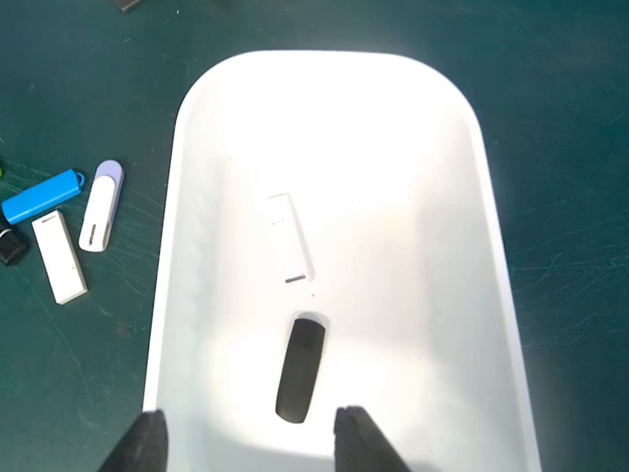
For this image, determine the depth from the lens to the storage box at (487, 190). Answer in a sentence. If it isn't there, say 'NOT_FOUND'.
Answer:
The picture puts the storage box at (487, 190) at a depth of 0.223m.
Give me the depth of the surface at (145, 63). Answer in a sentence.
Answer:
The camera is separated from the surface at (145, 63) by 0.292m.
